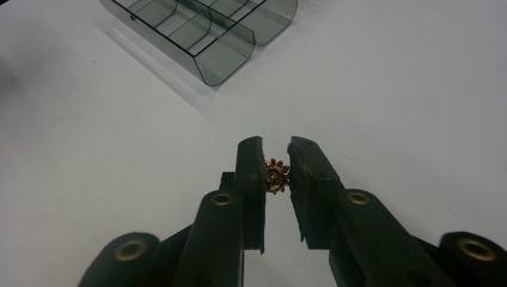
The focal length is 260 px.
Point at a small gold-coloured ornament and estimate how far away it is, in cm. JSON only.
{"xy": [276, 170], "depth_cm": 10.2}
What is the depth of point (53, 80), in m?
0.27
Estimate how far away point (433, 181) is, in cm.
17.1
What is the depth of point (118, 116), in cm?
23.5
